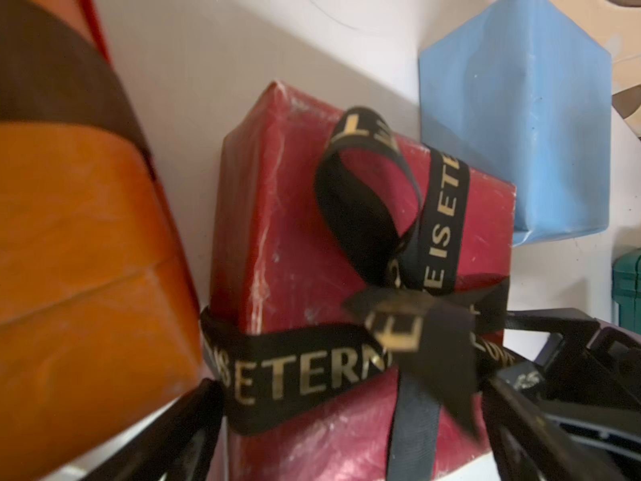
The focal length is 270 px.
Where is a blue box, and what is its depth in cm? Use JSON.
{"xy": [515, 77], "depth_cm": 15.5}
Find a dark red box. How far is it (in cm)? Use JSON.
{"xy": [285, 277], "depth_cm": 7.3}
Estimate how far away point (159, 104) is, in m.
0.121
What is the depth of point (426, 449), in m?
0.103
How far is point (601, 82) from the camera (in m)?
0.192
